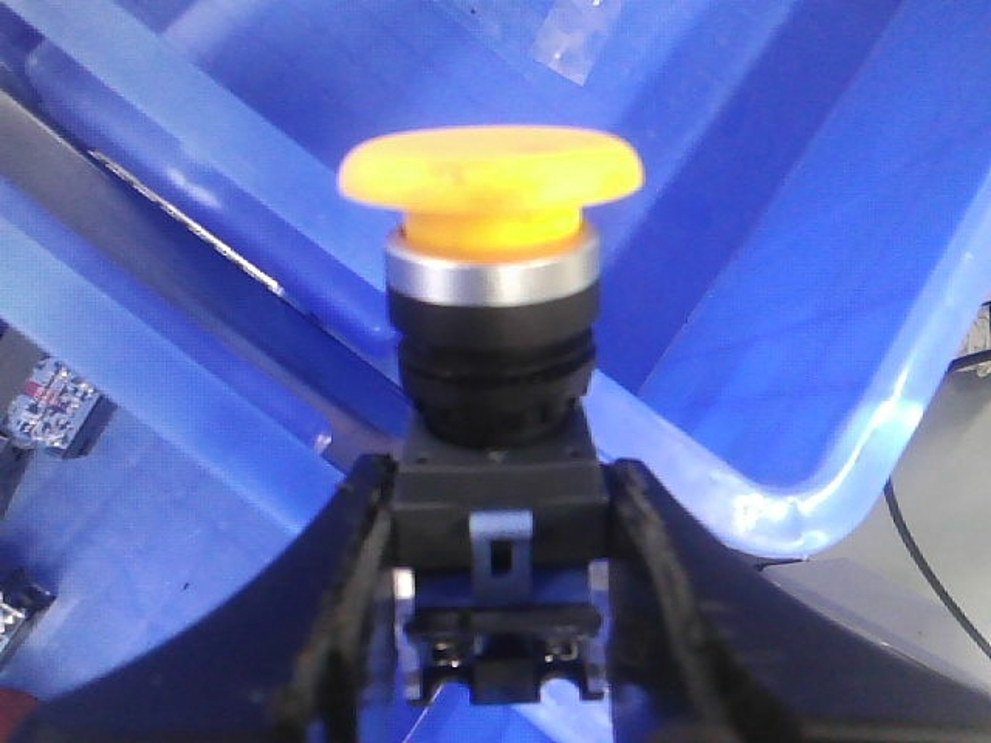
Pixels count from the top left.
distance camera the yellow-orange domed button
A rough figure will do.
The yellow-orange domed button is at a depth of 9 cm.
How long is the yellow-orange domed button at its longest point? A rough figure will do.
Based on the photo, the length of the yellow-orange domed button is estimated at 4 cm.
